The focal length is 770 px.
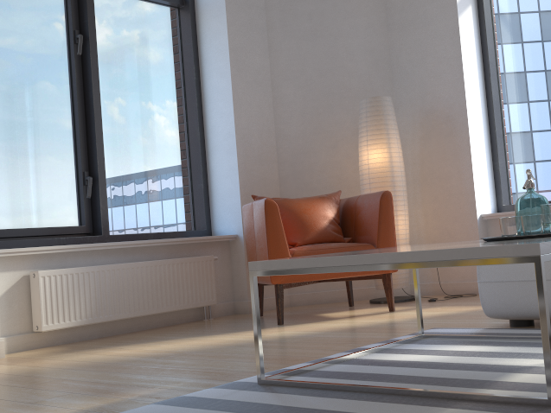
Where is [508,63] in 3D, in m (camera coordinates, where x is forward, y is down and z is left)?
(6.03, -1.14, -1.86)

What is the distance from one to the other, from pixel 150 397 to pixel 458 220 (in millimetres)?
3654

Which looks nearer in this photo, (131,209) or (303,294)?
(131,209)

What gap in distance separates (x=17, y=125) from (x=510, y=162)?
12.1 feet

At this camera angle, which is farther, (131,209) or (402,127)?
(402,127)

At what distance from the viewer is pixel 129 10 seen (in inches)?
228

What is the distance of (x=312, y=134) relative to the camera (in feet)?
20.3

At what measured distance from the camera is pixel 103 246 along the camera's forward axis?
4.97 m

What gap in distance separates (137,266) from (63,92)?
131cm

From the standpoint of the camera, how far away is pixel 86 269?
482 centimetres

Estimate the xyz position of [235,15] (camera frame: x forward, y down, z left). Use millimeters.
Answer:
(5958, -1487, 307)

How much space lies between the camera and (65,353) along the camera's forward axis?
4260 millimetres

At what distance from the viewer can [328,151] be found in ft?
20.3

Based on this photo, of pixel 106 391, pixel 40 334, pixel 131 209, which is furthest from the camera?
pixel 131 209

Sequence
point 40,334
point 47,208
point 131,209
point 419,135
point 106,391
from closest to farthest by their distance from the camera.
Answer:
1. point 106,391
2. point 40,334
3. point 47,208
4. point 131,209
5. point 419,135

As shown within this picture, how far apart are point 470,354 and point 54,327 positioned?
267cm

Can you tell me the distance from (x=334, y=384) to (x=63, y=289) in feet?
8.67

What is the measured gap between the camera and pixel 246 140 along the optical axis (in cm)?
592

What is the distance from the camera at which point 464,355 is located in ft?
9.61

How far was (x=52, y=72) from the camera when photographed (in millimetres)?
5264

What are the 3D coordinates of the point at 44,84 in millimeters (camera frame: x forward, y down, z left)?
(5211, -820, 1542)

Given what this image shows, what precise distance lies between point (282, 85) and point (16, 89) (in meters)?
2.09

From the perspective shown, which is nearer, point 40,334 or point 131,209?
point 40,334
